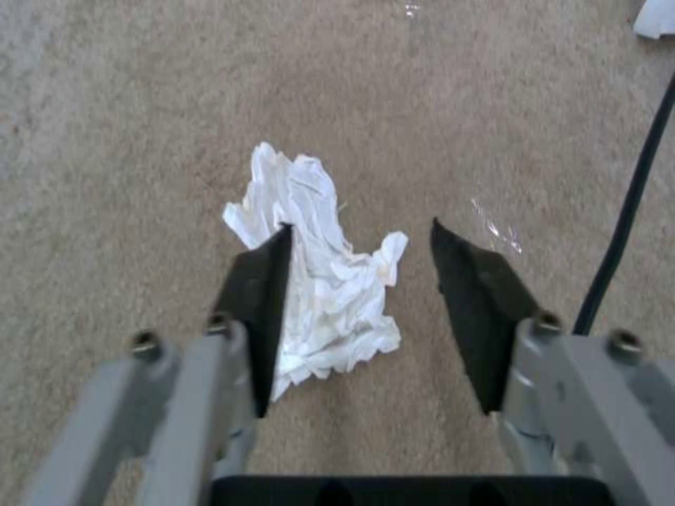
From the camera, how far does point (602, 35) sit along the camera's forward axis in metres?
0.288

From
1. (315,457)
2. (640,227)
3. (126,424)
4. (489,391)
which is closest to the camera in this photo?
(126,424)

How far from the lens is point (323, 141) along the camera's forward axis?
9.63 inches

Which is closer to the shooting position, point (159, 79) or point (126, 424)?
point (126, 424)

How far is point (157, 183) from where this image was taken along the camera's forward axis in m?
0.229

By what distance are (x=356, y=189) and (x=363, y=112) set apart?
0.049 m

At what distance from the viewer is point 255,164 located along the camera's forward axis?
0.193 m

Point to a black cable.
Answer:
[630, 211]

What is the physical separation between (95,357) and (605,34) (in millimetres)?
420

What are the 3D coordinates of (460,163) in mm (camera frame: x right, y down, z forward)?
(88, -49, 245)

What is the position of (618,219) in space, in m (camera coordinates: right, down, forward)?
(0.197, -0.018, 0.240)

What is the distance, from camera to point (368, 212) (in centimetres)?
23.1

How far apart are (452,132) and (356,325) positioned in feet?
0.445

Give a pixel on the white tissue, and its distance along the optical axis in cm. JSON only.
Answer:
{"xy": [316, 267], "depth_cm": 19.9}

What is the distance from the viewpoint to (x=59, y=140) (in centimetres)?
23.5

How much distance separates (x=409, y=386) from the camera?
0.202 m

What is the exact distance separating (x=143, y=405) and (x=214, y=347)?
1.7 centimetres

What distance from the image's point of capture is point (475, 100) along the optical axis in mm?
262

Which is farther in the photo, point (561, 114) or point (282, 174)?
point (561, 114)
